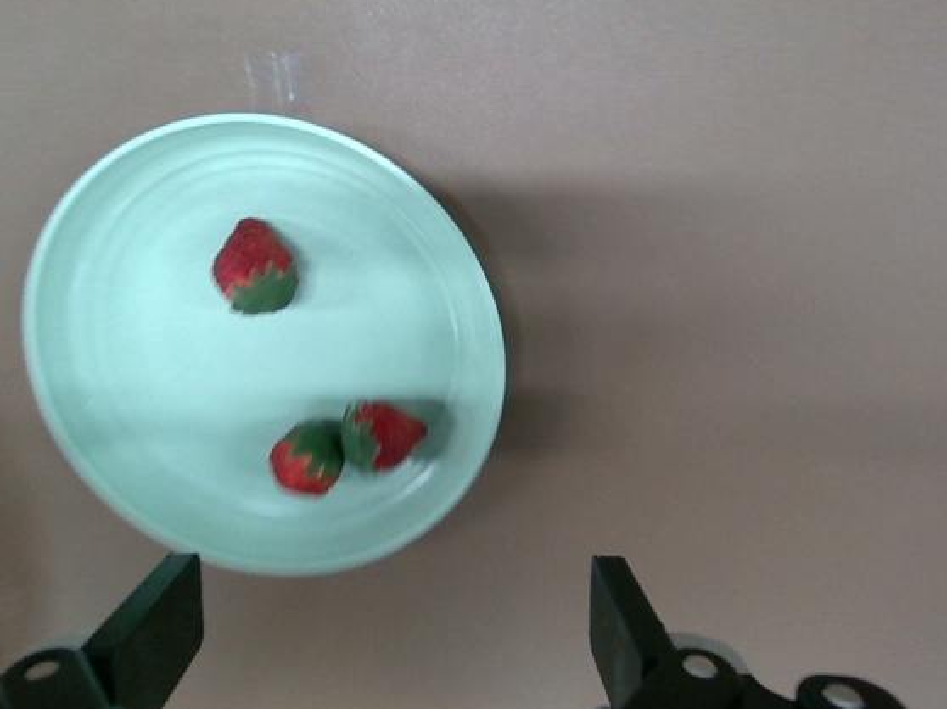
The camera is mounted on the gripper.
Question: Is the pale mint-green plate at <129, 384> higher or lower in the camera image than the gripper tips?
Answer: higher

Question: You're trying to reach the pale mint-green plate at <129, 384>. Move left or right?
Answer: left

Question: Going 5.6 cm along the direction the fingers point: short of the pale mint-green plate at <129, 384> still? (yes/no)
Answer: yes

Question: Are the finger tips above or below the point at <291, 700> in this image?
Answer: above

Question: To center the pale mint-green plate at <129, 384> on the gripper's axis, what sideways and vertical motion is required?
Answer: left by 12.8 cm / up by 2.3 cm

